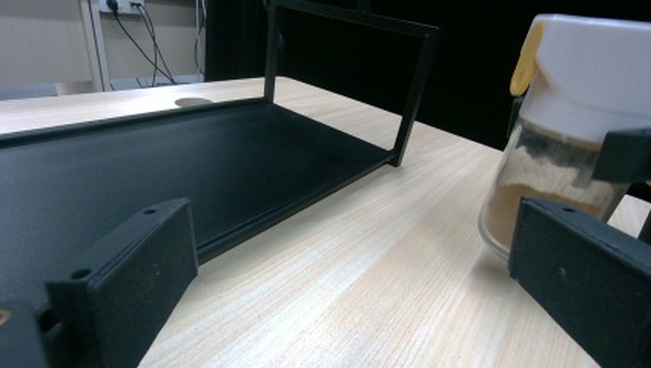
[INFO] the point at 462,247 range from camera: 0.239 meters
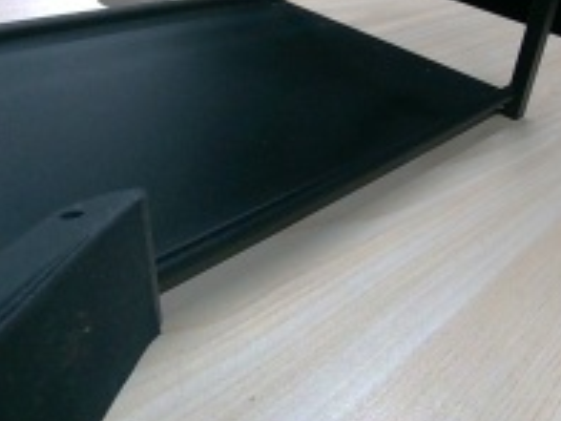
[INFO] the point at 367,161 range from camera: 0.254 meters
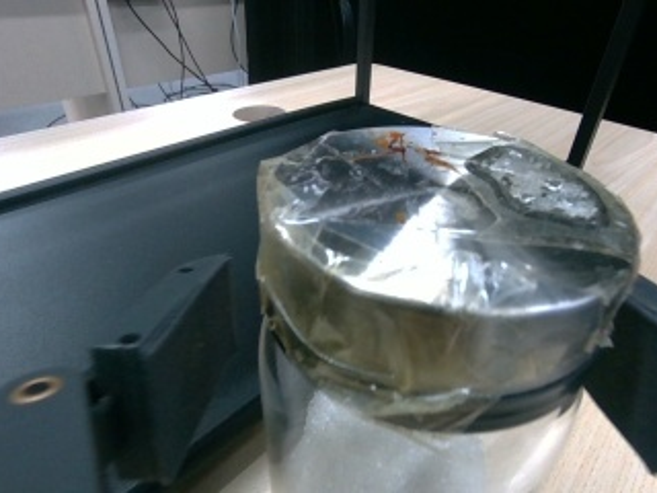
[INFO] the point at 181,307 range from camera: 0.077 meters
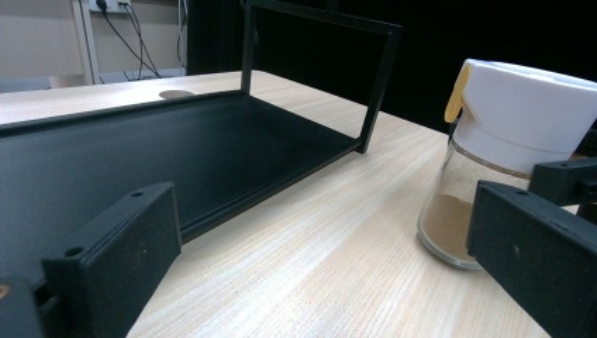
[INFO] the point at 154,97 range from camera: 0.420 meters
